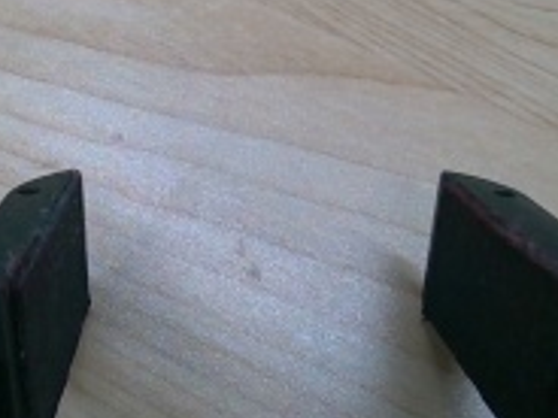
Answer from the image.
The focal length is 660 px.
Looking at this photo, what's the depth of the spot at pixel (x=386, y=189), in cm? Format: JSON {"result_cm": 12.4}
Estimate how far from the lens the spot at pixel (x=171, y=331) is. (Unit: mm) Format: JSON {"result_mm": 107}
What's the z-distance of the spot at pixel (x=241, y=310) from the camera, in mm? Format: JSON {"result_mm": 110}
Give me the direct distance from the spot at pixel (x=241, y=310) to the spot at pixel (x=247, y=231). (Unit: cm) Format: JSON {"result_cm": 1.5}
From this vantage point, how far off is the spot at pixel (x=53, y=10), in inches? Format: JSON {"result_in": 5.3}
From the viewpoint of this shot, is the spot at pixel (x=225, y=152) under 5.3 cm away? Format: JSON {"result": false}
